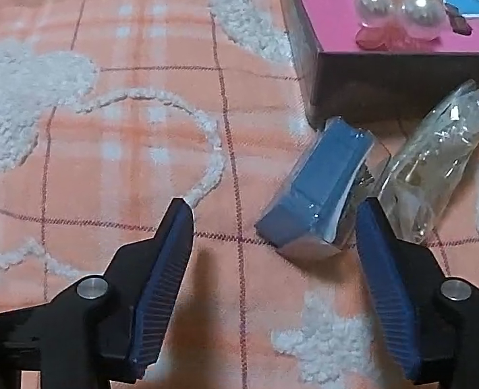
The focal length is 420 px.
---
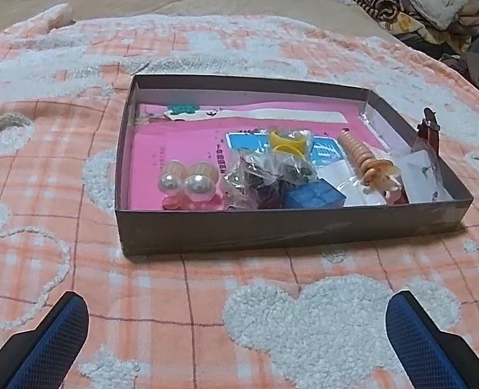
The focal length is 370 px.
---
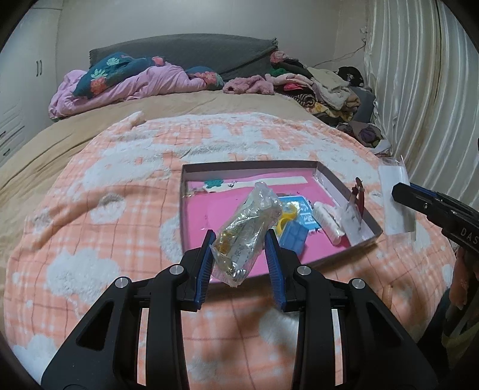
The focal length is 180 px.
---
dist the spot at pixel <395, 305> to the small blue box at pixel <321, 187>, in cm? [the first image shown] Roughly 5.2 cm.
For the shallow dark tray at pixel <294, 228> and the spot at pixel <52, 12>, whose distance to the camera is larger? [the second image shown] The more distant is the spot at pixel <52, 12>.
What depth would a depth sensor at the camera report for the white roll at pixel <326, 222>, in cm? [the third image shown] 26.7 cm or so.
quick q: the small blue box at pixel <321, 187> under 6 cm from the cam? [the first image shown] No.
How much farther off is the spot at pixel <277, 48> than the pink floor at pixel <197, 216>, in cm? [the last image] Around 133.7 cm, I think.
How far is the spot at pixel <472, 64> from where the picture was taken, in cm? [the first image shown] About 13.7 cm.
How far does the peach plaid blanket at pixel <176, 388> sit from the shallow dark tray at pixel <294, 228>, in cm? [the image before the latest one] Close to 13.4 cm.
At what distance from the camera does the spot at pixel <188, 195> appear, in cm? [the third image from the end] Looks like 15.3 cm.
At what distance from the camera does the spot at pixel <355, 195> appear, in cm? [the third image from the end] About 12.9 cm.
